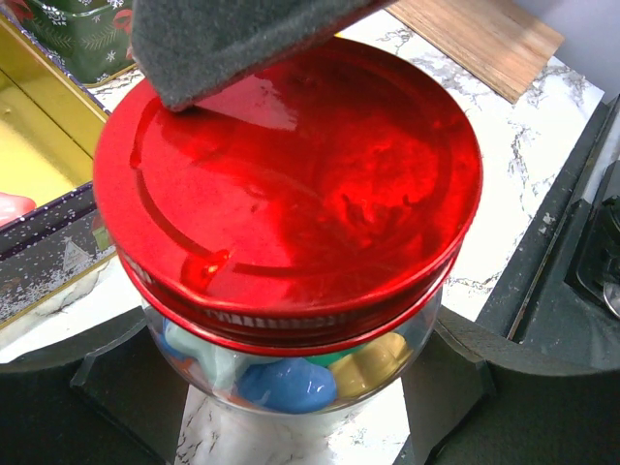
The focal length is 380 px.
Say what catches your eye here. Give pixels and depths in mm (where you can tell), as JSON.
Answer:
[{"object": "red cap", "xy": [291, 185], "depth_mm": 56}, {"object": "clear glass jar", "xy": [228, 373]}]

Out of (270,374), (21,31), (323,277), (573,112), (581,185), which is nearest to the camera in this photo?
(323,277)

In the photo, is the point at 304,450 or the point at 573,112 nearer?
the point at 304,450

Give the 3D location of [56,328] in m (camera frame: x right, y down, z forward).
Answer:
(-0.104, 0.037, 0.152)

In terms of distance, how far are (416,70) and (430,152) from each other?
2.1cm

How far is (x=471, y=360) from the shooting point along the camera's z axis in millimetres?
72

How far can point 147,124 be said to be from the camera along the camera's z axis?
0.060m

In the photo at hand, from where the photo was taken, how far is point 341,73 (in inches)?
2.80

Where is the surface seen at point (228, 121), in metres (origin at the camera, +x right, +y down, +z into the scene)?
(-0.014, -0.019, 0.062)

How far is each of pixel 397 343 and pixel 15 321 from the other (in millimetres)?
154

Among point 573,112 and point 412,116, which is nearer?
point 412,116

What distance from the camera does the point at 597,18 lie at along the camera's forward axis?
483 mm

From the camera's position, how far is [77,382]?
68 mm

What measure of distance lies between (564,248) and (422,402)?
0.247 m

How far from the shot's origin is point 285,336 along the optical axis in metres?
0.052

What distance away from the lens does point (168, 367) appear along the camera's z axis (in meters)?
0.110

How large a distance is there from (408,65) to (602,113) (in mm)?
535

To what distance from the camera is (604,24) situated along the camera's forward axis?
0.482 meters
